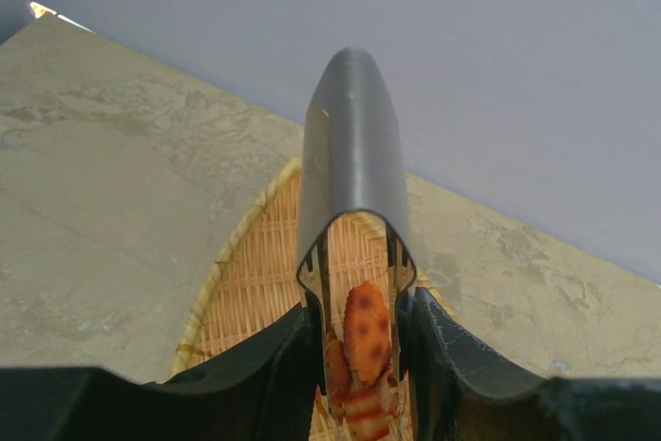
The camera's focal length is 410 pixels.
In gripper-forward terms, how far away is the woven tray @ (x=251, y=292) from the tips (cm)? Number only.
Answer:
8.3
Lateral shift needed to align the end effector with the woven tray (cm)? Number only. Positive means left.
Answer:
9.6
